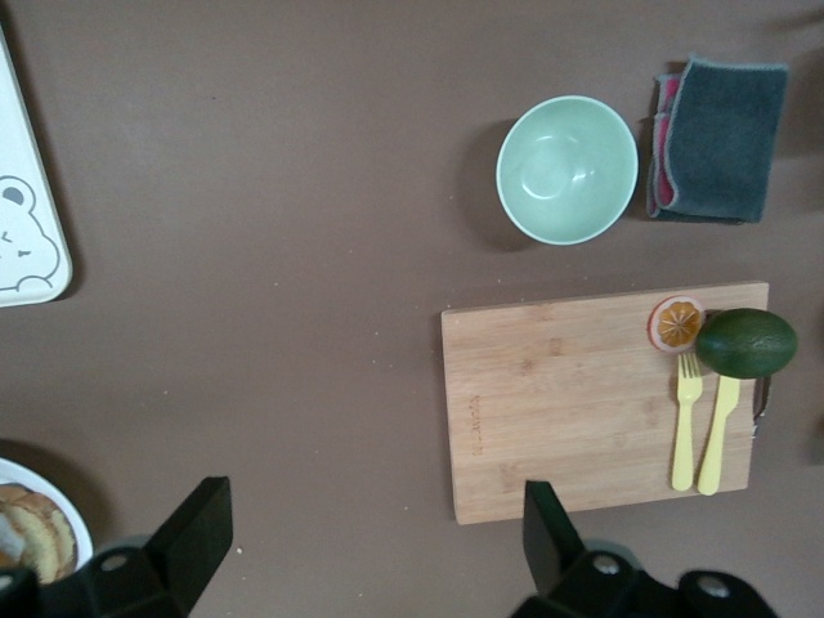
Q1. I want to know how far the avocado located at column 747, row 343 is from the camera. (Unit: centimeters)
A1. I'd say 44.2cm.

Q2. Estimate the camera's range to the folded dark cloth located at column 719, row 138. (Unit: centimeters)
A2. Estimated at 44.8cm.

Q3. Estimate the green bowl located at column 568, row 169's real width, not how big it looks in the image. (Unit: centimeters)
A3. Maybe 11.7cm.

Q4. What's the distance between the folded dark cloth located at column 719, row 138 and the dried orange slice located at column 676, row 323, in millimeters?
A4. That's roughly 175mm.

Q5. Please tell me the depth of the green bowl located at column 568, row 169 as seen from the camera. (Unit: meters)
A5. The camera is 0.449m from the green bowl located at column 568, row 169.

